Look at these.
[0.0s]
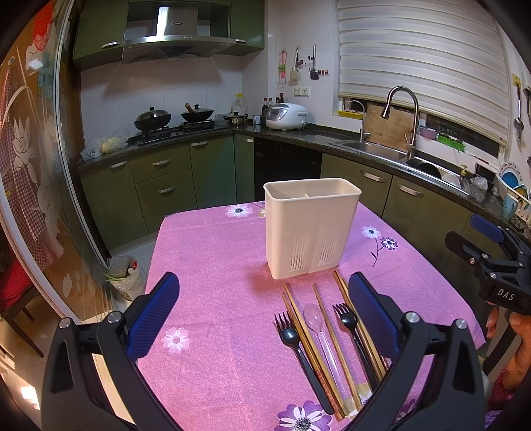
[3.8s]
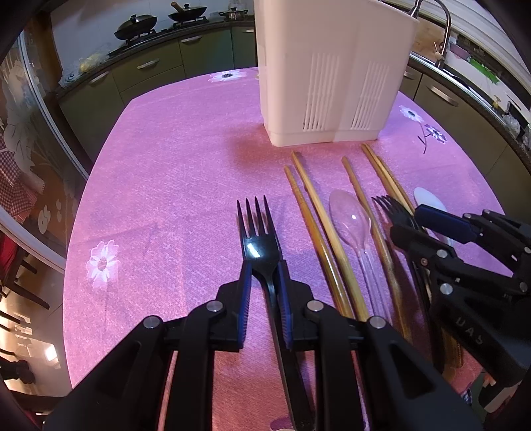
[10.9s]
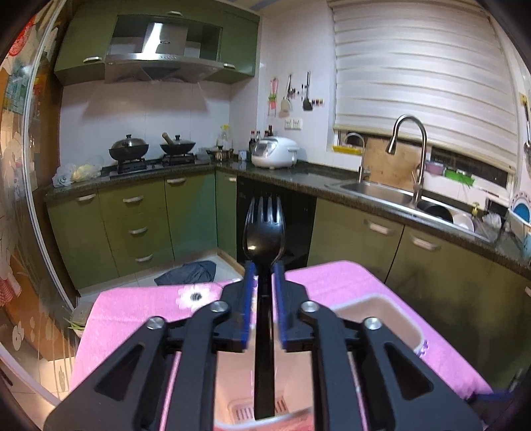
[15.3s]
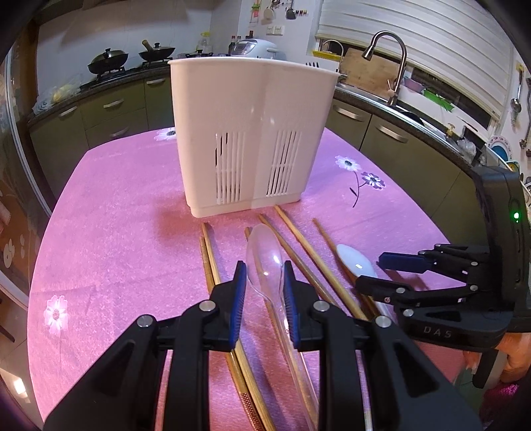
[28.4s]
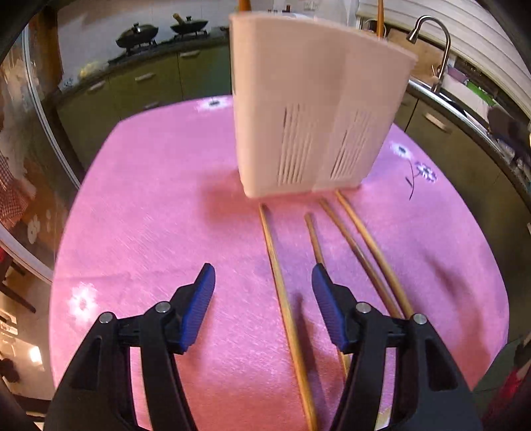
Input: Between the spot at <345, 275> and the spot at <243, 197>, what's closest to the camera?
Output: spot at <345, 275>
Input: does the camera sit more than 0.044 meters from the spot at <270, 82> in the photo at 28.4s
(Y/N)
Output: Y
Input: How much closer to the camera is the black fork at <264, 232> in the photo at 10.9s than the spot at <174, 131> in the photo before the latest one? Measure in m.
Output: 0.24
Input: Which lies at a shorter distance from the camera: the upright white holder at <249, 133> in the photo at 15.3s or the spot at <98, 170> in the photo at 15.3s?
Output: upright white holder at <249, 133> in the photo at 15.3s
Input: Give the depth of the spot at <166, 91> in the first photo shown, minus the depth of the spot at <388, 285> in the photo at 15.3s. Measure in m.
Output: 1.39
